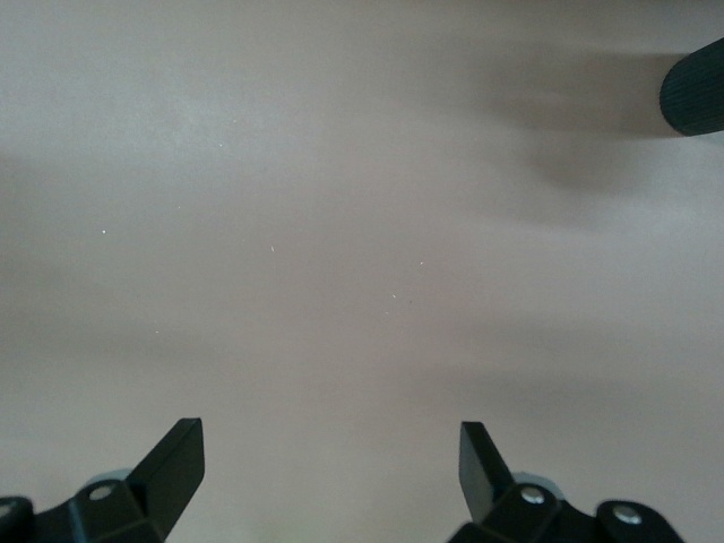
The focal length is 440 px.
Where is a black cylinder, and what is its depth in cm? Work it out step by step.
Location: (692, 87)
Opposite edges: (691, 53), (691, 135)
Span in pixels = 135 - 53 = 82 px
Actual span ~ 8.8 cm
Depth = focal length * actual span / span in pixels = 440 * 8.8 / 82 = 47.2 cm
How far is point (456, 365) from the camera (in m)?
0.58
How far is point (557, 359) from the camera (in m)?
0.58
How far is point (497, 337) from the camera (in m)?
0.57
